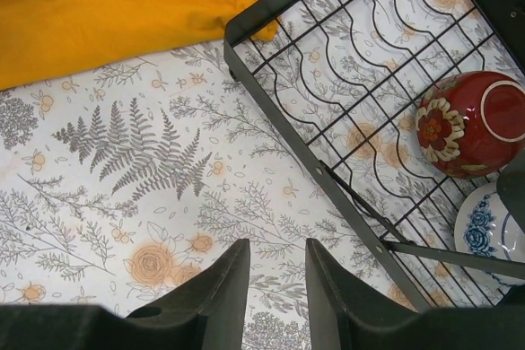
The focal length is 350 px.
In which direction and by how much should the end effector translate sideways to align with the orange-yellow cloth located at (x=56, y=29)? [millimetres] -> left 222 mm
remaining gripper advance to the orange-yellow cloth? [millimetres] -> around 270 mm
